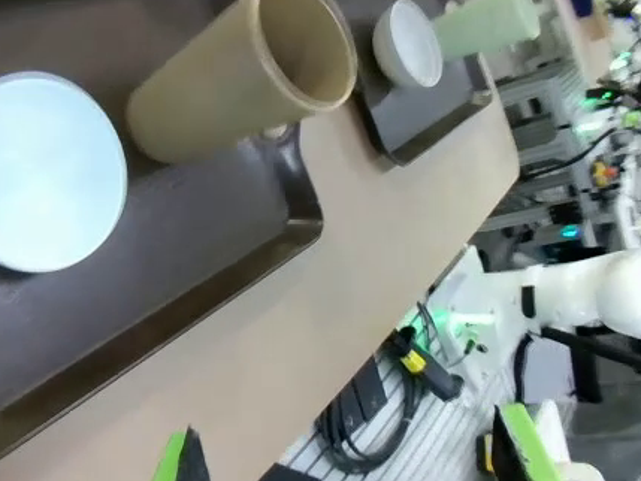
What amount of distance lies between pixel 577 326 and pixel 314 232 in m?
0.566

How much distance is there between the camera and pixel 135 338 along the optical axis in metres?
0.389

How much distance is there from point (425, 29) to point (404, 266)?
13.35 inches

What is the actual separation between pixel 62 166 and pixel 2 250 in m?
0.069

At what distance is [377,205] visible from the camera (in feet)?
2.364

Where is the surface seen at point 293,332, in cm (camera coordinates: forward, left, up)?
(55.2, 2.8, -9.4)

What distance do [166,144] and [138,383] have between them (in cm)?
18.6

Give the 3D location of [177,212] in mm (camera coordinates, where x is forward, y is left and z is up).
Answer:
(445, 121, 23)

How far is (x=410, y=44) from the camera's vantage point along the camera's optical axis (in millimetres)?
674

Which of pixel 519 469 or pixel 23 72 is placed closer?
pixel 519 469

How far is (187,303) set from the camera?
0.433 m

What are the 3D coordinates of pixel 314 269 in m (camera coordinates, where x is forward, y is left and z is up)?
(0.595, 0.007, -0.032)

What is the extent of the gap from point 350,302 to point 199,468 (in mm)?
521

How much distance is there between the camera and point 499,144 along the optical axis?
1.081 m

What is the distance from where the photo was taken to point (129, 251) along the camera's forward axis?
402 mm

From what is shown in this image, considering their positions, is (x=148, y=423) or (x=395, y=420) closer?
(x=148, y=423)

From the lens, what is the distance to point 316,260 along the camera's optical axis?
0.597 m

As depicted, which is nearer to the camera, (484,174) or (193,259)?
(193,259)

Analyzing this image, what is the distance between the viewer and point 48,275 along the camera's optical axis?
0.345 m

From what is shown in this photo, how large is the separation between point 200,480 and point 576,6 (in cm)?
219.7

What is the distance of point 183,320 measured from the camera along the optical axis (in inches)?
16.51

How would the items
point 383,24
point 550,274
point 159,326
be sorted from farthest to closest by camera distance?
point 550,274 → point 383,24 → point 159,326

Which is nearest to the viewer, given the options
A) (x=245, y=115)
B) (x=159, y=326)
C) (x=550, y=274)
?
(x=245, y=115)
